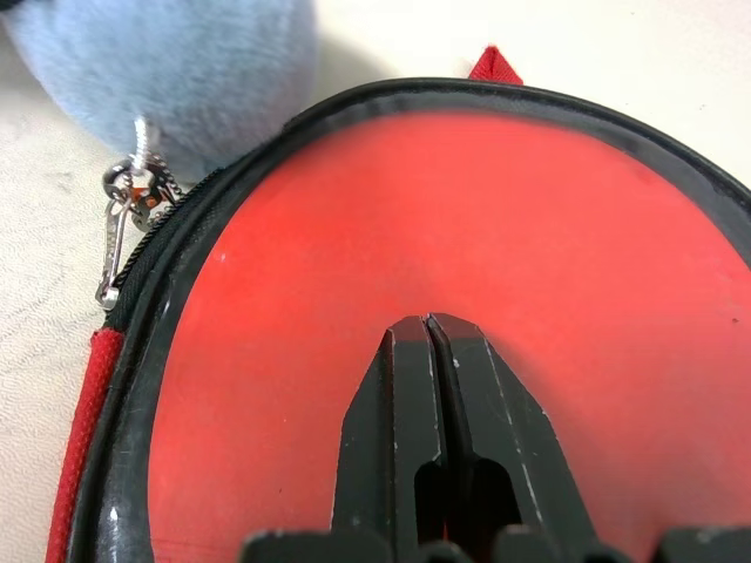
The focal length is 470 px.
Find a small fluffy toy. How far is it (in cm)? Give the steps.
Location: (217, 70)
Endpoints: (47, 90), (311, 90)
Apparent size = 311 - 47 = 264 px
Actual size ≈ 5.9 cm
Depth = focal length * actual size / apparent size = 470 * 5.9 / 264 = 10.5 cm
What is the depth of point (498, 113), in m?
0.136
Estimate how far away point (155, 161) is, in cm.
10.2
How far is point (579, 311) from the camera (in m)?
0.108
